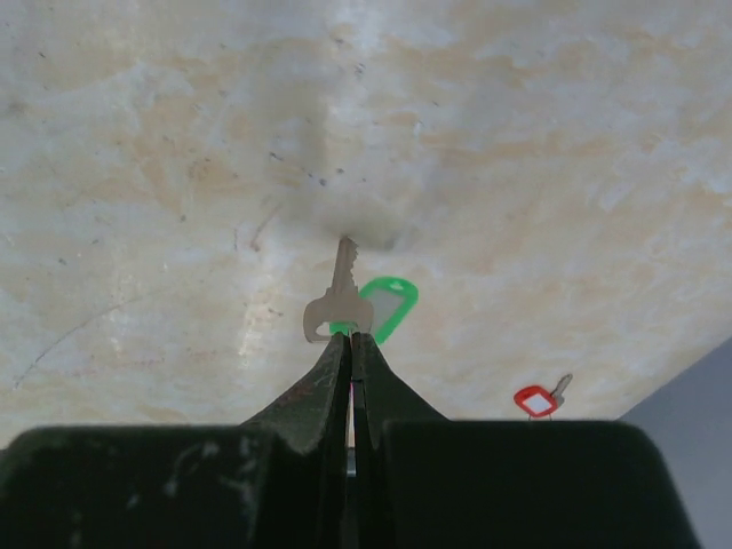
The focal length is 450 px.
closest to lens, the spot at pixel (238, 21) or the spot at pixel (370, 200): the spot at pixel (238, 21)
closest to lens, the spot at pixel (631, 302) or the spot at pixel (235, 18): the spot at pixel (235, 18)
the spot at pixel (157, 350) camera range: 22 cm
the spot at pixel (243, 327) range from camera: 22 cm
